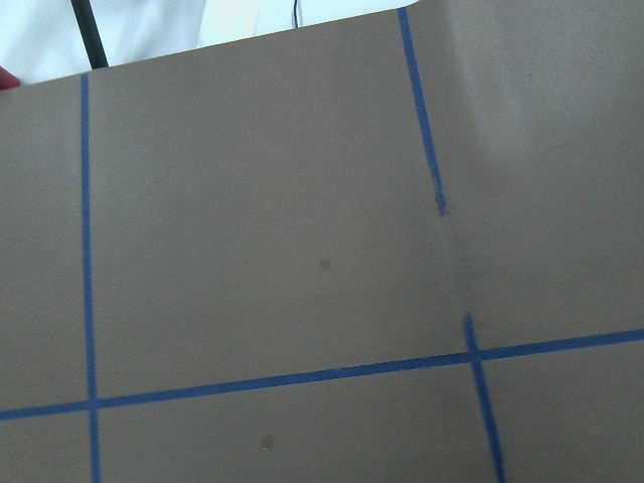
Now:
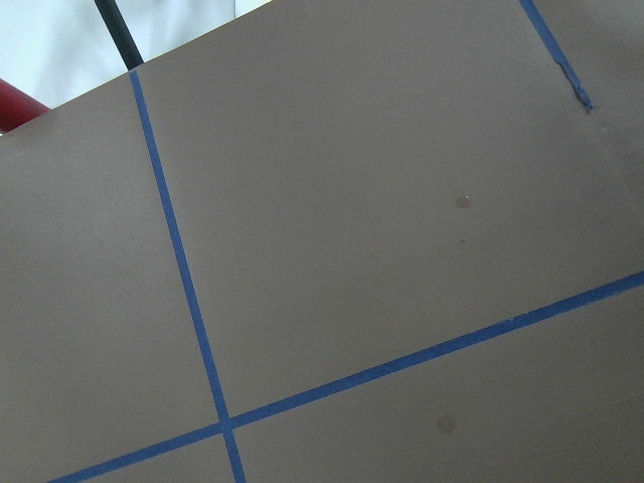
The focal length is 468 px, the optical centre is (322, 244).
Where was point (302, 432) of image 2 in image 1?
[151, 423]
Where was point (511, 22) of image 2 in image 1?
[407, 120]
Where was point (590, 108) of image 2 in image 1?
[443, 211]
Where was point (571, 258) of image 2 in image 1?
[396, 330]
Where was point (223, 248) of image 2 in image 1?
[125, 253]
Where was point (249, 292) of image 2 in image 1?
[137, 296]
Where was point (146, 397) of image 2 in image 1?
[31, 366]
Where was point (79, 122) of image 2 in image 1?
[29, 108]
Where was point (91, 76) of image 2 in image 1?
[57, 57]
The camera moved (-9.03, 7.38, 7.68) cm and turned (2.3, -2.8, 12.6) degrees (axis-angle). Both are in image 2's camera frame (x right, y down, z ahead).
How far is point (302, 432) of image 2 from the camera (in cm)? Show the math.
Same point in image 1: (151, 423)
Lens distortion: small
With the camera's turn undone = (151, 423) rotated by (-2.3, 2.8, -12.6) degrees = (219, 473)
Disparity in x = 219 - 302 = -83 px
Pixels from centre = 219 - 322 = -103 px
Depth = (focal length × move right - pixels from centre × move ahead) / disparity = (468 × (-9.03) - (-103) × 7.68) / (-83) = (-4226.04 - (-791.04)) / (-83) = -3435 / (-83) = 41.4 cm
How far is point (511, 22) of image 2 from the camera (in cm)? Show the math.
Same point in image 1: (407, 120)
Lens distortion: small
With the camera's turn undone = (407, 120) rotated by (-2.3, 2.8, -12.6) degrees = (403, 121)
Disparity in x = 403 - 511 = -108 px
Pixels from centre = 403 - 322 = 81 px
Depth = (focal length × move right - pixels from centre × move ahead) / disparity = (468 × (-9.03) - 81 × 7.68) / (-108) = (-4226.04 - 622.08) / (-108) = -4848.12 / (-108) = 44.9 cm
